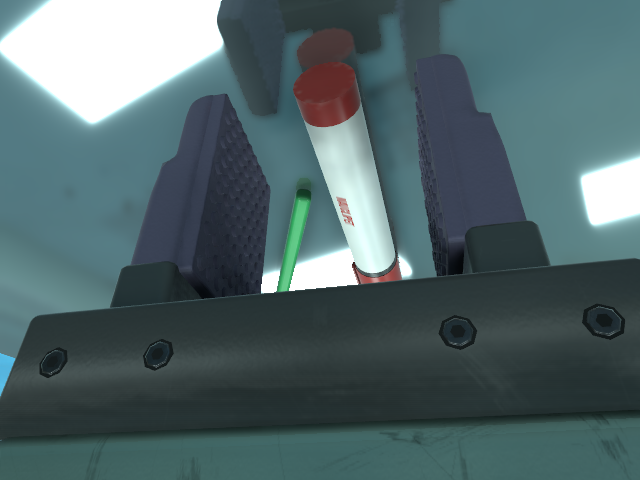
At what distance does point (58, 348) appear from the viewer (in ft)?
0.244

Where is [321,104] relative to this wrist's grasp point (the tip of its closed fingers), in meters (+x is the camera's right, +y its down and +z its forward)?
(-0.003, -0.006, -0.007)

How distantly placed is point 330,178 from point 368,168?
1.2cm

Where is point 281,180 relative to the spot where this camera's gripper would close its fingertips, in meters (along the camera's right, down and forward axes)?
(-0.017, 0.007, 0.042)

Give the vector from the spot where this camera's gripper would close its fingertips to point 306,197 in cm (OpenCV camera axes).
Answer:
(-0.8, 1.4, 4.2)

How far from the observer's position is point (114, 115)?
0.146m

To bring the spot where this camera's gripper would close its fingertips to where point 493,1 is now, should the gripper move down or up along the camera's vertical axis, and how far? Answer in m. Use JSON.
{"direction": "up", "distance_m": 0.030}

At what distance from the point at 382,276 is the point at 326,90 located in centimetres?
8.9

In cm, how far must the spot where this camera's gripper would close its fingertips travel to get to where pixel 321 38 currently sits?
2.5

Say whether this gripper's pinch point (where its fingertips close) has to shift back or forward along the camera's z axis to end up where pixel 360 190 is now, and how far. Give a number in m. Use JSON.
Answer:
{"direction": "forward", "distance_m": 0.021}

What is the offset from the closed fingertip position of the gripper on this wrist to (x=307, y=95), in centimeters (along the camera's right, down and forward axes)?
(-0.7, -0.9, -0.4)

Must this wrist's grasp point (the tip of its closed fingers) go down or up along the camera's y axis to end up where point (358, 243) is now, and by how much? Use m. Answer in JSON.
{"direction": "down", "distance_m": 0.030}

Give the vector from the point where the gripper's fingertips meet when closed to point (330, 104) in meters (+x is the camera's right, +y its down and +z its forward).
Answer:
(-0.001, -0.006, -0.007)

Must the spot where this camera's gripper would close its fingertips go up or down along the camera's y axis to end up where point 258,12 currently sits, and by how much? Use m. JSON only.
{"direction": "up", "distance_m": 0.029}

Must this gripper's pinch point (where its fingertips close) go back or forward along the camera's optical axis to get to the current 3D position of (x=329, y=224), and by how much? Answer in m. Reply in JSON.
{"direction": "forward", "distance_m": 0.063}

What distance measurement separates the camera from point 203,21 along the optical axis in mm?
121

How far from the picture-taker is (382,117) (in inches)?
5.74

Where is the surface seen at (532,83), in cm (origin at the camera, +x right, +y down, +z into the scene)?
(6.1, -4.5, 13.5)

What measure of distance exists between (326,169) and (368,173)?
0.013m

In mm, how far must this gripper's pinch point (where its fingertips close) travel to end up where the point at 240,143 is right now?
25
